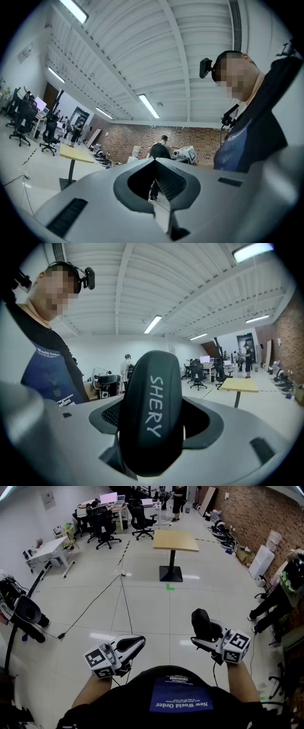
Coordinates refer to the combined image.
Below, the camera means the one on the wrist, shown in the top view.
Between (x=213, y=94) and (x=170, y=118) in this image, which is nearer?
(x=213, y=94)

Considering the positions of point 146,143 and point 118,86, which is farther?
point 146,143

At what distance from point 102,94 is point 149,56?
253.3 cm

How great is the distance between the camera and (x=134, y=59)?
1330mm

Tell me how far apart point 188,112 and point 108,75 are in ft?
9.362

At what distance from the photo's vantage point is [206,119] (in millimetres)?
2486

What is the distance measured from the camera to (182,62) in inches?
41.45

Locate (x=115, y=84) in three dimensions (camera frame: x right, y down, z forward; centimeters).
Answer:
(-127.8, -129.8, 211.5)

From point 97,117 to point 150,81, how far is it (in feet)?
25.916

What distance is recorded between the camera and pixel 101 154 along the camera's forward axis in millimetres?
3723

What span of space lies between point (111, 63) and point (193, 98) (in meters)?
2.424

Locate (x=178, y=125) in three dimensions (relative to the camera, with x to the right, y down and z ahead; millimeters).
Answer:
(1046, 154, 2841)

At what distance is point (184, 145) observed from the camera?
2394 mm

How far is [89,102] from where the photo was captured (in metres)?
3.446

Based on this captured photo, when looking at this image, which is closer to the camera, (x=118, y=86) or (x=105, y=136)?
(x=118, y=86)

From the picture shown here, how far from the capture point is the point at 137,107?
3.189 m

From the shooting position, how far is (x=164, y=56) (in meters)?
1.155

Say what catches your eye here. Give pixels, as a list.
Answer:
- table (76, 154)
